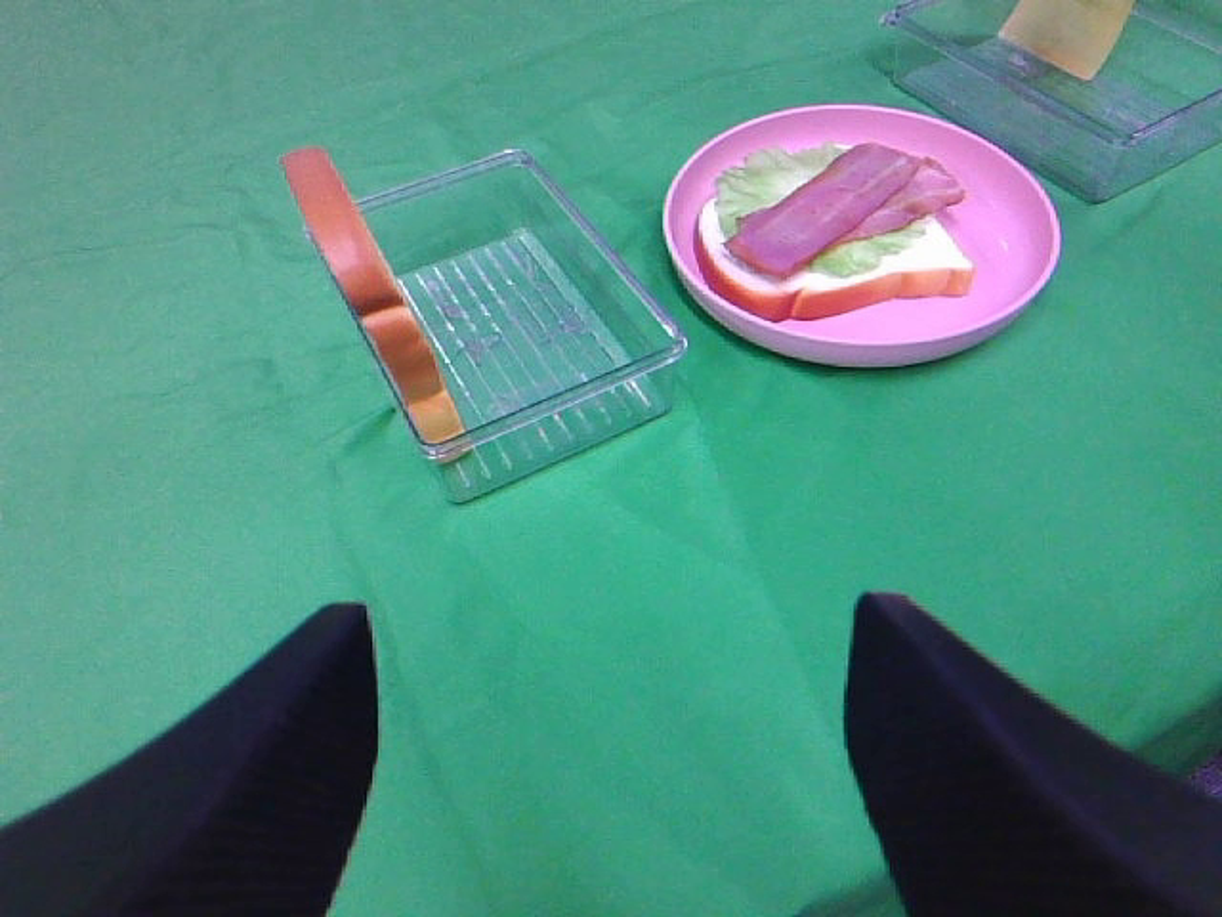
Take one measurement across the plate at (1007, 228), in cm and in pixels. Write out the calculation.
Physical size ≈ 20.7 cm
Edges: (665, 235), (1058, 235)
Size in the image = 1058 − 665 = 393 px
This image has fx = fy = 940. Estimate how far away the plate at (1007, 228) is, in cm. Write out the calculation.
Distance from the camera = focal length × physical size ÷ size in the image = 940 × 20.7 ÷ 393 = 49.5 cm
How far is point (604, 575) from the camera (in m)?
0.41
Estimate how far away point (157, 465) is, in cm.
46.8
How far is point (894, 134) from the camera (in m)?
0.58
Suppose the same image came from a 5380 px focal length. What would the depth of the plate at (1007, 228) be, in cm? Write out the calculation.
Distance from the camera = focal length × physical size ÷ size in the image = 5380 × 20.7 ÷ 393 = 283.4 cm
